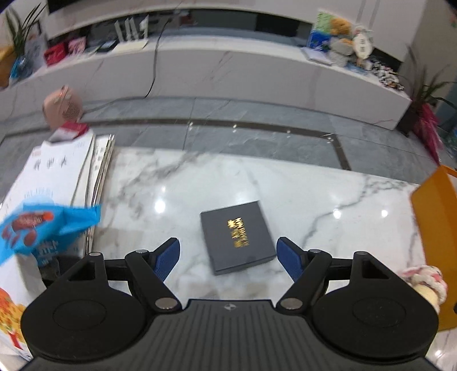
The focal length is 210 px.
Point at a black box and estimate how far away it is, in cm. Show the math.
Position in the image: (237, 235)
Edge pixels: (206, 245), (267, 228)
Span in pixels = √((267 - 206)² + (245 - 228)²) = 63 px
Real span ≈ 7.3 cm
Depth = focal length · real span / span in pixels = 210 · 7.3 / 63 = 24.3 cm
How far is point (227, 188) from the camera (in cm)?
31.3
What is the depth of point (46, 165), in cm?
26.1
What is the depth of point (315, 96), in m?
1.082
